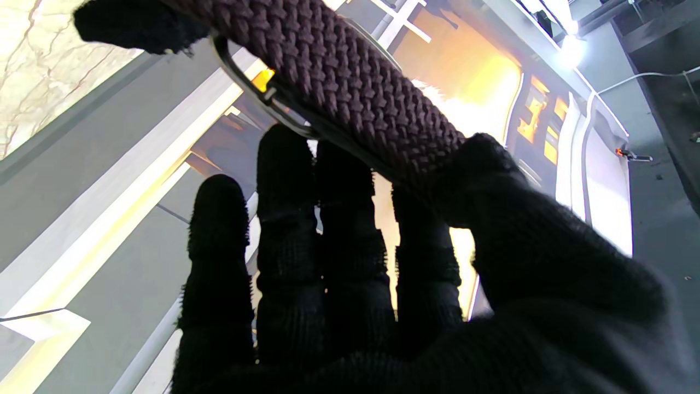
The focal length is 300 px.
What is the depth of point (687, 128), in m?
2.67
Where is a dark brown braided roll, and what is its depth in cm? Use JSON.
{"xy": [346, 81], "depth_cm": 8.2}
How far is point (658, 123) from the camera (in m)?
2.62
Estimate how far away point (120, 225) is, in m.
0.35
